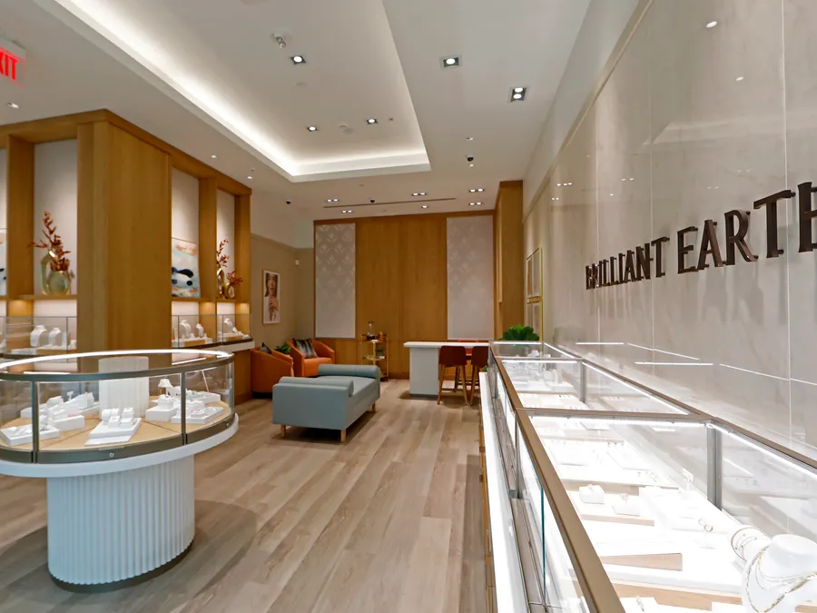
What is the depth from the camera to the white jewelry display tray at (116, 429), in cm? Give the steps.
Opposite edges: (85, 444), (140, 417)
Real size across the view ~ 32.1 cm
Size in the image = sqrt((140 - 85)**2 + (444 - 417)**2) = 61 px
Focal length ~ 460 px
Depth = focal length * real size / size in the image = 460 * 32.1 / 61 = 242.1 cm
